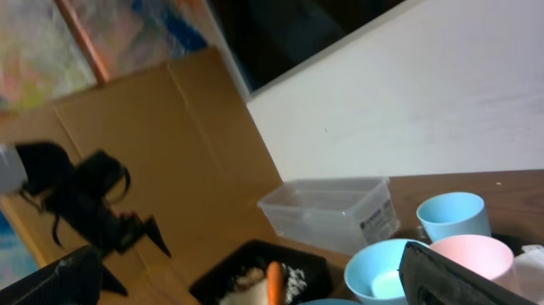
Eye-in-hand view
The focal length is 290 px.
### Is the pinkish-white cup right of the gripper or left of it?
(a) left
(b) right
b

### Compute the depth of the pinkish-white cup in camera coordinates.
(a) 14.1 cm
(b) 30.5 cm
b

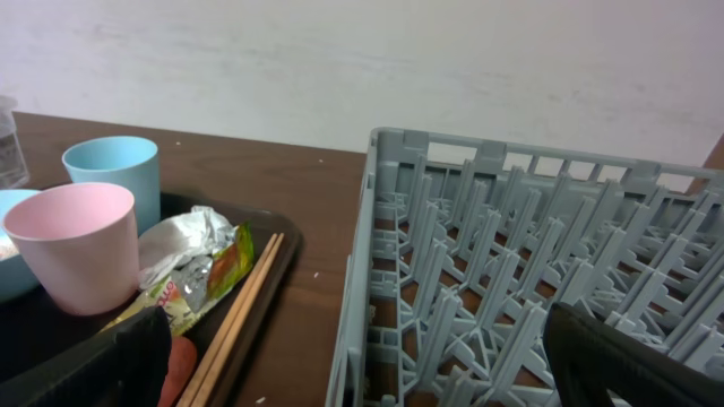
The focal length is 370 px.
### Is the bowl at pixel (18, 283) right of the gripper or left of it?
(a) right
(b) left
b

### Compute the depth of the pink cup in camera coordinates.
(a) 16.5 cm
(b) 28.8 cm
b

